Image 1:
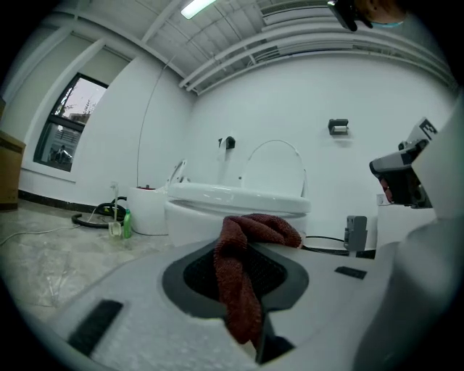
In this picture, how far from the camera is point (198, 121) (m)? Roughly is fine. Approximately 1.8m.
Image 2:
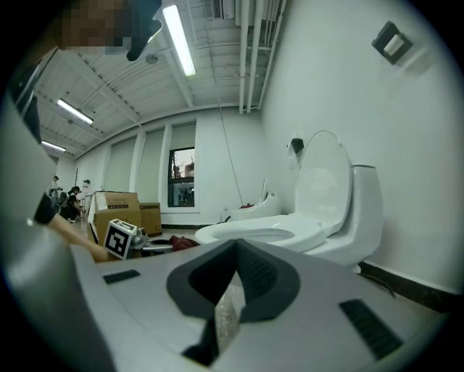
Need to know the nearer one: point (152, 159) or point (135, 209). That's point (135, 209).
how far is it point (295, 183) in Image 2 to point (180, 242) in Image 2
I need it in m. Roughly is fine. Roughly 1.3m in a straight line.
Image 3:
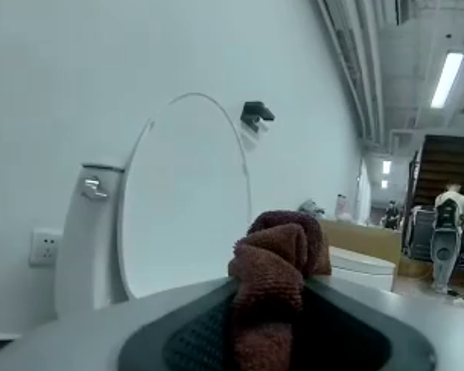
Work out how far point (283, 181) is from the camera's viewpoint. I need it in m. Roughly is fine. 1.6m from the camera.
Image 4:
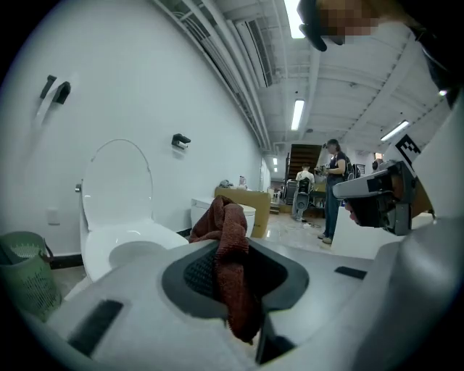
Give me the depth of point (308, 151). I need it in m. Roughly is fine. Maybe 4.0m.
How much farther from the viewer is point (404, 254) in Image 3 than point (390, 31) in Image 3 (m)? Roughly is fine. Something like 1.4m.
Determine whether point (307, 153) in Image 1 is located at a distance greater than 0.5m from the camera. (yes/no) yes
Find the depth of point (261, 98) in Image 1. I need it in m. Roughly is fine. Looks like 1.1m.
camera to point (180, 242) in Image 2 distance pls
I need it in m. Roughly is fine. 0.2m, roughly.
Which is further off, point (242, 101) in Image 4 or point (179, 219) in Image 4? I think point (242, 101) in Image 4.
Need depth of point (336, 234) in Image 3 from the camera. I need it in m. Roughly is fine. The camera is 1.5m from point (336, 234) in Image 3.
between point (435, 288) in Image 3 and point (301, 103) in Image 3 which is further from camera Point (435, 288) in Image 3.
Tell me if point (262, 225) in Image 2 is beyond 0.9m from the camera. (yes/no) no
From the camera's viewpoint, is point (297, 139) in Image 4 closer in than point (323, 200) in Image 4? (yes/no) no
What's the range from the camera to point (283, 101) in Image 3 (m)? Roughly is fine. About 1.4m from the camera.
